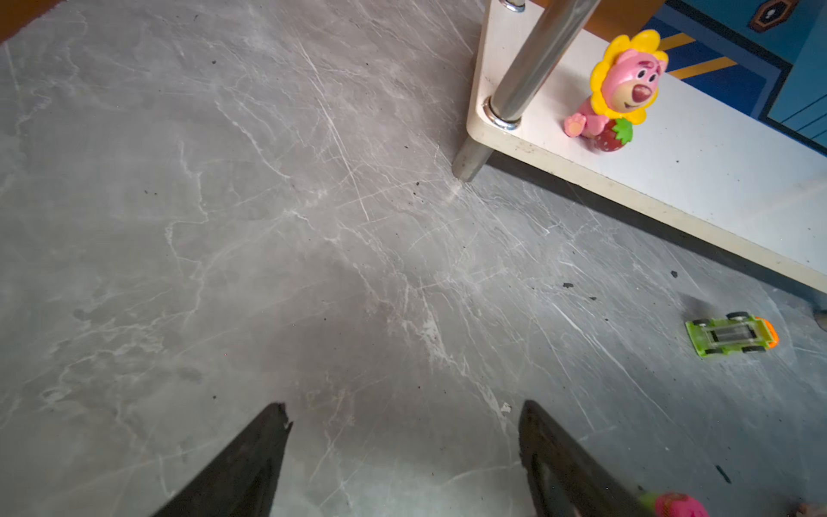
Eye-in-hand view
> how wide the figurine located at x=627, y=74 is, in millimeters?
Approximately 46 mm
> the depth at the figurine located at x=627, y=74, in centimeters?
Approximately 18.9 cm
